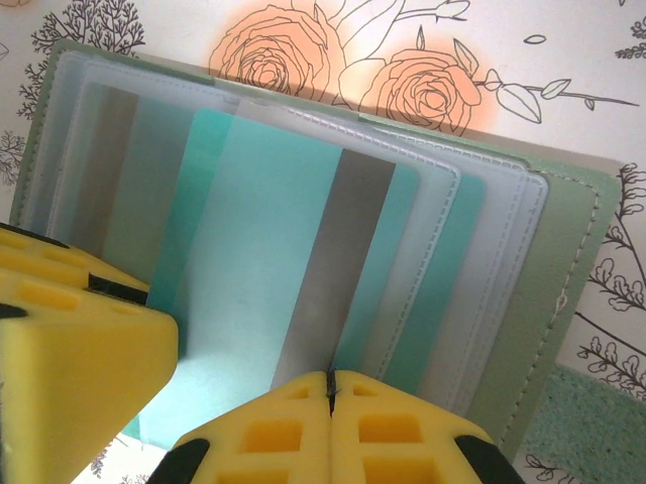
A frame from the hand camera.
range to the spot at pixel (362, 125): 9.4 cm
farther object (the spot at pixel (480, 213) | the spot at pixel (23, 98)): the spot at pixel (23, 98)
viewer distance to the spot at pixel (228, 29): 11.1 cm
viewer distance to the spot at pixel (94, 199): 11.3 cm
